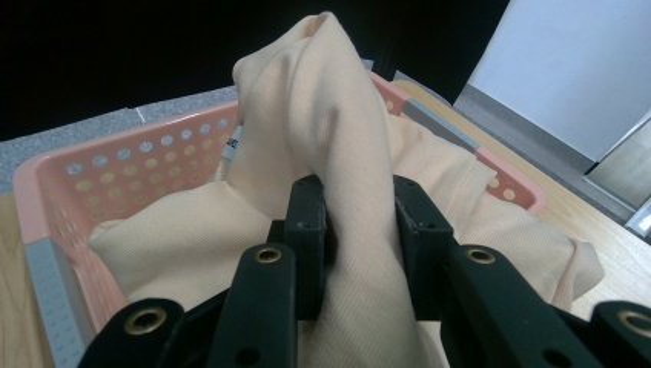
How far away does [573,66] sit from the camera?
1334mm

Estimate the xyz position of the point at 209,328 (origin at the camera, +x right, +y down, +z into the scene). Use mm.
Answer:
(-23, 28, 65)

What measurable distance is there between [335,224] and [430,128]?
243 mm

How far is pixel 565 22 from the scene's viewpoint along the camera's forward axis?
128.2 cm

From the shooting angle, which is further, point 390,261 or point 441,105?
point 441,105

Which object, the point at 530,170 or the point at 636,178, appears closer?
the point at 530,170

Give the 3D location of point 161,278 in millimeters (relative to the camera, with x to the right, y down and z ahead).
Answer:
(-54, 31, 110)

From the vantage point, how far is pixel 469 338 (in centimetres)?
6.2

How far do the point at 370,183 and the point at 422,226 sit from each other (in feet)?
0.058

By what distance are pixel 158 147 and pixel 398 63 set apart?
1304 millimetres

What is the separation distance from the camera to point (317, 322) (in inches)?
2.91

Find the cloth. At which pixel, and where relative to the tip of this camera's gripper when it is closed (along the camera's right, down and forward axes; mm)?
(323, 115), offset (-9, -26, -15)

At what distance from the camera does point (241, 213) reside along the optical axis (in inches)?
4.98

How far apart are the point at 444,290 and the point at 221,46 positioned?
0.941 meters

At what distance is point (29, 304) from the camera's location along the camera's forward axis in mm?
216

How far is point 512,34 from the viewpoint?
1422 millimetres

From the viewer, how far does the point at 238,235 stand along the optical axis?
11.8cm

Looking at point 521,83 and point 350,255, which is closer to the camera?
point 350,255
